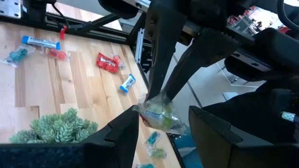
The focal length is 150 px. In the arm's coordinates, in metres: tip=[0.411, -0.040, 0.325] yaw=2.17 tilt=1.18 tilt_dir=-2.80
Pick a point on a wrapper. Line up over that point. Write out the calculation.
Wrapper: pixel (159, 114)
Spot straight below the gripper: (164, 111)
Error right in the picture: about -0.004 m
Error up in the picture: about -0.003 m
Picture right, in the arm's axes = (cos(yaw), sin(yaw)) = (cos(2.17), sin(2.17)) = (-0.564, 0.826)
Picture up, in the arm's axes = (-sin(yaw), cos(yaw)) = (-0.826, -0.564)
Move = error right * picture right + error up * picture up = -0.004 * (-0.564, 0.826) + (-0.003) * (-0.826, -0.564) = (0.005, -0.002) m
Goal = tip + move = (0.411, -0.040) + (0.005, -0.002) = (0.416, -0.042) m
Distance to move = sqrt(0.005^2 + (-0.002)^2) = 0.005 m
Lined up before moving (within 0.02 m)? 0.005 < 0.02, so yes
